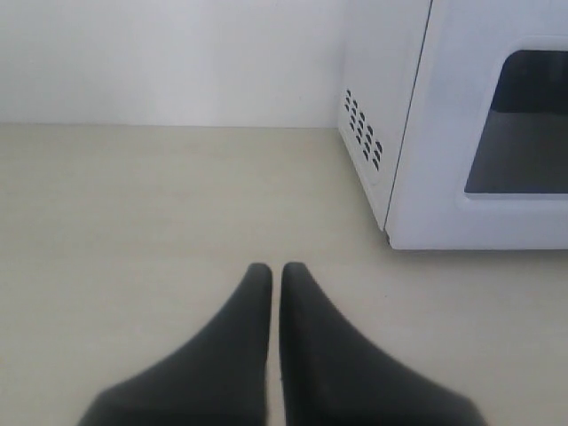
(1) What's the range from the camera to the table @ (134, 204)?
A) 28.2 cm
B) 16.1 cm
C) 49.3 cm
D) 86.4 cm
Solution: C
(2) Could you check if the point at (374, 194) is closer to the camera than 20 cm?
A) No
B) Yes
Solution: A
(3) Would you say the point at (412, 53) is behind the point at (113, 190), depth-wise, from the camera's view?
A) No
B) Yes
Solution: A
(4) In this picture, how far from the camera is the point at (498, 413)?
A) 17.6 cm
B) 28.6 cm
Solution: B
